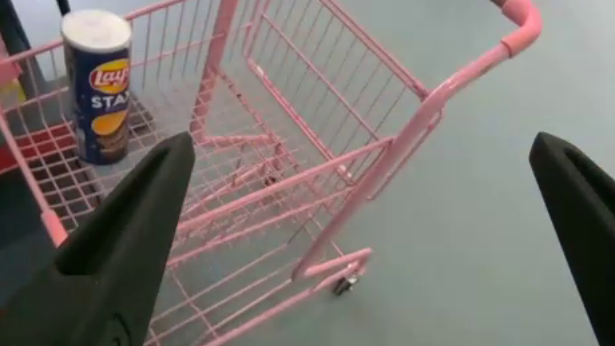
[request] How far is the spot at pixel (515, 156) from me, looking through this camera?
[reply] about 1.58 metres
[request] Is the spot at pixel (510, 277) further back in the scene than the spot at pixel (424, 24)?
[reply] no
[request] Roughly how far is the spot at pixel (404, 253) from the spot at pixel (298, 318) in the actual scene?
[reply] about 0.37 metres
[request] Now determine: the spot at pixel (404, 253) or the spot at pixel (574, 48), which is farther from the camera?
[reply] the spot at pixel (574, 48)
